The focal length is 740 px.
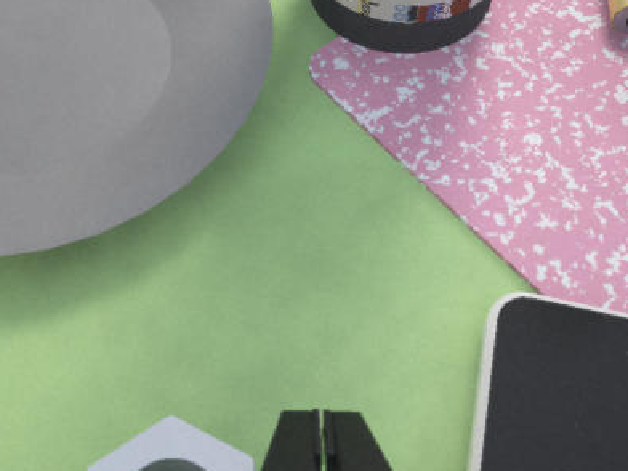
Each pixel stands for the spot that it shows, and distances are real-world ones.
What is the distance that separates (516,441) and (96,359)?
11.2cm

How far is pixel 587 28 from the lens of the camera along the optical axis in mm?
261

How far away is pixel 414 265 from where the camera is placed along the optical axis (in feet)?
0.719

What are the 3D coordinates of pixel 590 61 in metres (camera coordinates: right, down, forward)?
(0.093, -0.059, 0.254)

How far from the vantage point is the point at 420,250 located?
22.1cm

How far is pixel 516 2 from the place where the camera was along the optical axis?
266mm

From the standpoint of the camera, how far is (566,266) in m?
0.217

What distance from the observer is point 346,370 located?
0.668 ft

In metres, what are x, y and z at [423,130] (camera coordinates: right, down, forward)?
(0.035, -0.034, 0.239)

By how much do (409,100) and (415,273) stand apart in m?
0.062

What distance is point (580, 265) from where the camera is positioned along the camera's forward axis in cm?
21.8

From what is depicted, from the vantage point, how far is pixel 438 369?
204 mm
